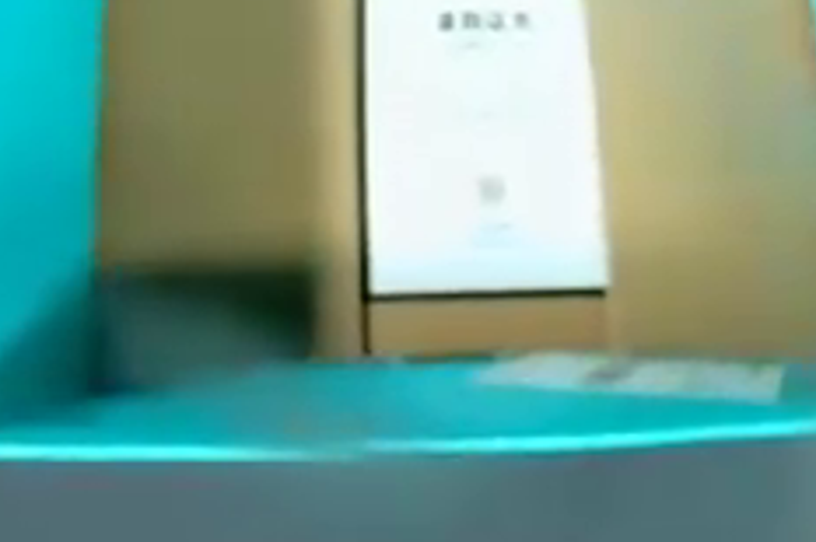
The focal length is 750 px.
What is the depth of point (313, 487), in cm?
34.9
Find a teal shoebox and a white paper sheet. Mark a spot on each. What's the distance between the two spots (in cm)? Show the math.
Teal shoebox: pixel (1, 138), depth ≈ 25.2 cm
White paper sheet: pixel (481, 131), depth ≈ 34.8 cm
Offset in the image plane ≈ 19.6 cm
Depth offset = 34.8 - 25.2 = 9.6 cm
Total distance = √(offset in the image plane² + depth offset²) = √(19.6² + 9.6²) = 21.8 cm
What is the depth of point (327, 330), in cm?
34.8
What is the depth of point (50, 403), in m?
0.287
